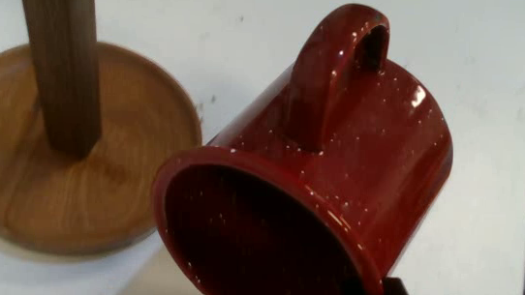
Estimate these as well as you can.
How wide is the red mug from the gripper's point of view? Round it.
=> 7 cm.
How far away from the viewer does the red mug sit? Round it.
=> 16 cm.
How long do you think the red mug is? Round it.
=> 11 cm.
